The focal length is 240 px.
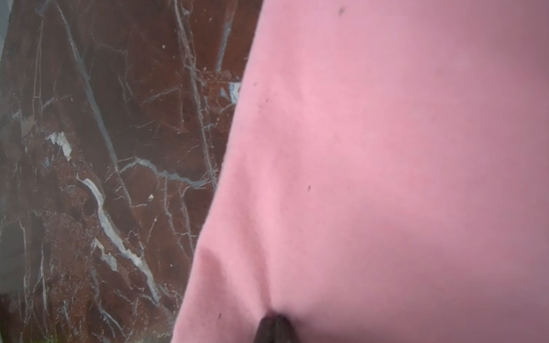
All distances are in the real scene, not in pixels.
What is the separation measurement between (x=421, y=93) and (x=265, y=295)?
0.082m

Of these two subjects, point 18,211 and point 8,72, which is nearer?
point 18,211

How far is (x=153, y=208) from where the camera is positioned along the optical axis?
0.472ft

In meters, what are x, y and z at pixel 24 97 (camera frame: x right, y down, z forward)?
(-0.269, -0.074, 0.264)

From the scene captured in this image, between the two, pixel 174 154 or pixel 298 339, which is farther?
pixel 174 154

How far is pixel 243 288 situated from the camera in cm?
9.9

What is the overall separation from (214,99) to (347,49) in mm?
72

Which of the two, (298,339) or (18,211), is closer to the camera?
(298,339)

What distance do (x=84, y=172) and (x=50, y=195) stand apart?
0.207 ft

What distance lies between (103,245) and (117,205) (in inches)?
1.24

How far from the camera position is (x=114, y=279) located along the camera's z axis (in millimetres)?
158

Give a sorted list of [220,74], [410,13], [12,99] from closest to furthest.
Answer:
[410,13]
[220,74]
[12,99]

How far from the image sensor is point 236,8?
4.86 inches

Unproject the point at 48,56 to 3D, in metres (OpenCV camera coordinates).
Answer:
(-0.216, -0.102, 0.238)

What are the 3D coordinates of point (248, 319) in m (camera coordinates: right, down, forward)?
(-0.011, 0.057, 0.097)

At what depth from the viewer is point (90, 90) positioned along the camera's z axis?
0.628 ft

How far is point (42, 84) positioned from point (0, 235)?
0.598ft

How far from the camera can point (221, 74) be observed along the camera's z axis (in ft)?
0.410

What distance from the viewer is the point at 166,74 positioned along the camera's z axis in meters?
0.147

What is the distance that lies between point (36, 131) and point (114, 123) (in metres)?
0.143

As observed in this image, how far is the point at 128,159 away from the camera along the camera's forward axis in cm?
16.0

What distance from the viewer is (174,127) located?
0.140m

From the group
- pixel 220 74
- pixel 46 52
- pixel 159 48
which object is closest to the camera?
pixel 220 74
